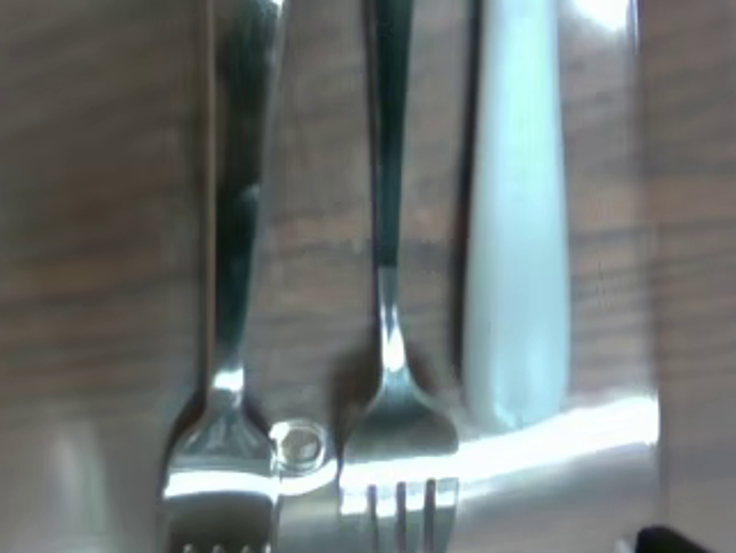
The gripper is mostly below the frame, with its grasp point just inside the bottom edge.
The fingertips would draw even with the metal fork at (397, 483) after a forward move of 2.5 inches.
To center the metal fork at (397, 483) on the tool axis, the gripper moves 0.9 inches right and 1.7 inches down.
